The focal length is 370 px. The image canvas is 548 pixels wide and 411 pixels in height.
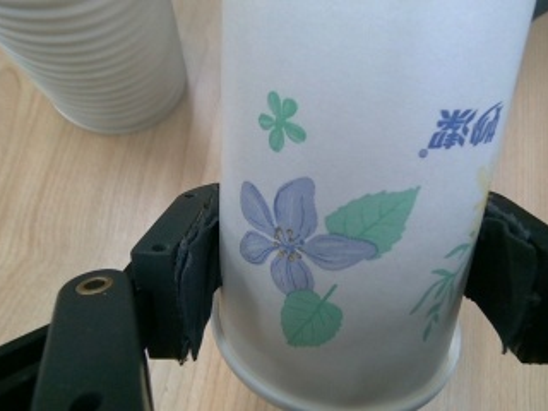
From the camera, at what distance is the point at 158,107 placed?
19.6 cm

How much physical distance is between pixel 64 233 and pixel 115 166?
0.133 feet

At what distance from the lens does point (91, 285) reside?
0.072 meters

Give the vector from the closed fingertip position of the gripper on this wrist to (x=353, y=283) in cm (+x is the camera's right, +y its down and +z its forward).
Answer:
(-0.3, 1.2, -4.2)

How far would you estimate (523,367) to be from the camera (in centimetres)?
18.4

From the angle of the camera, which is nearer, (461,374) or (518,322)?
(518,322)

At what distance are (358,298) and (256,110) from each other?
0.039 meters

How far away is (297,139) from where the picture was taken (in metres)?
0.061

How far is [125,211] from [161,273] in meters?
0.130

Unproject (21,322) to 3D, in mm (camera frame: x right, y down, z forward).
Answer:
(-113, 53, 174)

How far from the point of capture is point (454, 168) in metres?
0.061

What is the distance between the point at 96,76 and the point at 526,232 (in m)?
0.162

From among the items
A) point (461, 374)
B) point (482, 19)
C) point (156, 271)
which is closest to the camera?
point (482, 19)

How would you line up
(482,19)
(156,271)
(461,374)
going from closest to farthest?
(482,19) → (156,271) → (461,374)

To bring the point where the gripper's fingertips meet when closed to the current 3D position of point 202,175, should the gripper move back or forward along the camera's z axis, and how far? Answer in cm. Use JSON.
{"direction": "forward", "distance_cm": 8.9}

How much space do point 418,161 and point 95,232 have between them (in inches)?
6.71

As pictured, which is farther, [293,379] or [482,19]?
[293,379]

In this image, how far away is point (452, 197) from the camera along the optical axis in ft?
0.208

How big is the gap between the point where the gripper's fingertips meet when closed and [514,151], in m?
0.175

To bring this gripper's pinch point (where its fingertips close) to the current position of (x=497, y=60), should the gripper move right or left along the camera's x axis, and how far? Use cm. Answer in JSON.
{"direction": "right", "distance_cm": 1.7}

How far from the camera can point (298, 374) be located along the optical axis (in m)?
0.080

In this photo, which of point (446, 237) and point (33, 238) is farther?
point (33, 238)

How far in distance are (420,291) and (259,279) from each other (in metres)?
0.032

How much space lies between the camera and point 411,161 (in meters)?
0.059

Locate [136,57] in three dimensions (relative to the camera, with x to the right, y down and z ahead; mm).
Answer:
(-57, -62, 158)

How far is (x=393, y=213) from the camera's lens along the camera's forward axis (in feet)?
0.205

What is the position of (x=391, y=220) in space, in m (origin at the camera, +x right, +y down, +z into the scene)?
(0.020, 0.003, 0.063)
